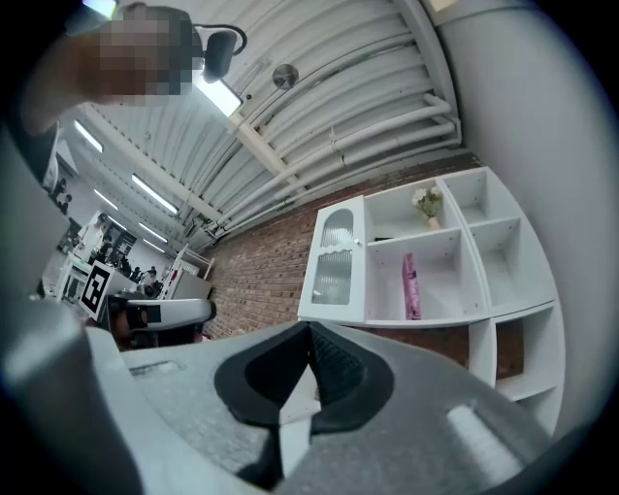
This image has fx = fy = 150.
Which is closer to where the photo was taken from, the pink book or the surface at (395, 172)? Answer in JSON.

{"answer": "pink book"}

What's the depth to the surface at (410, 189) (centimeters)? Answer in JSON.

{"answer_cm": 67.4}

